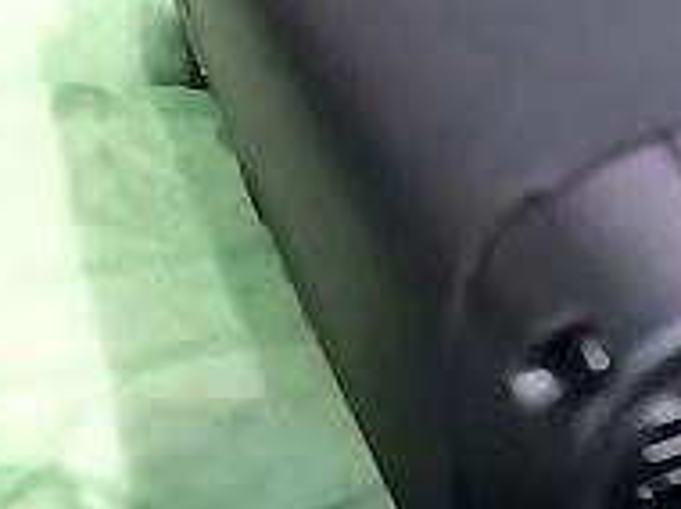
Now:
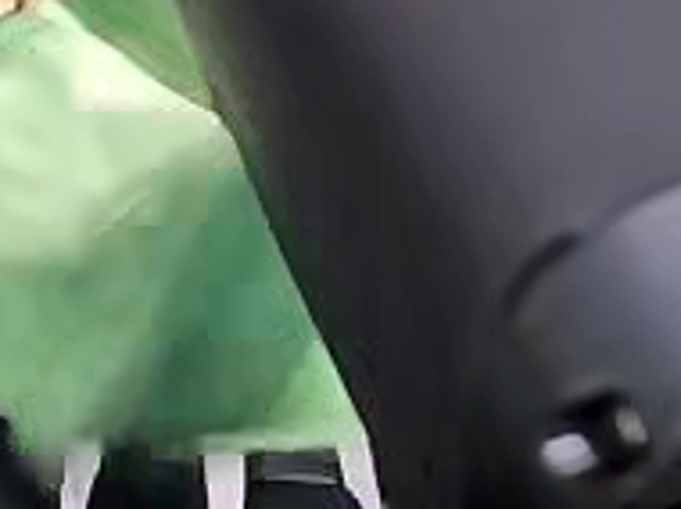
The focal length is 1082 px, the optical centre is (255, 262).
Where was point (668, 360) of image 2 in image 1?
moved
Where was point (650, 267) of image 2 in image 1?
moved
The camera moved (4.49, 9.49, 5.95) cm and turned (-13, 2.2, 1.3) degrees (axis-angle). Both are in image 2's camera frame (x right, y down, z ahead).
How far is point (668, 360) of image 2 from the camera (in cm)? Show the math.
Match in image 1: it moved, so can't triangulate
Depth by eye ≈ 5.0 cm
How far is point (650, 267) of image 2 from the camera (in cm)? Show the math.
Match in image 1: it moved, so can't triangulate
Depth by eye ≈ 5.1 cm
